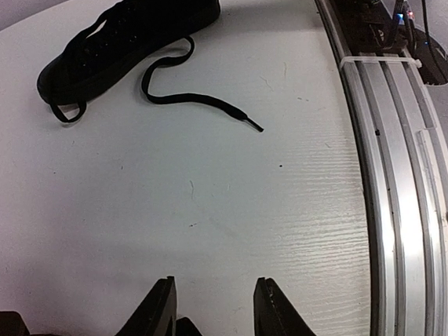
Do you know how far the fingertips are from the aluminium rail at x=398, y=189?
7.1 in.

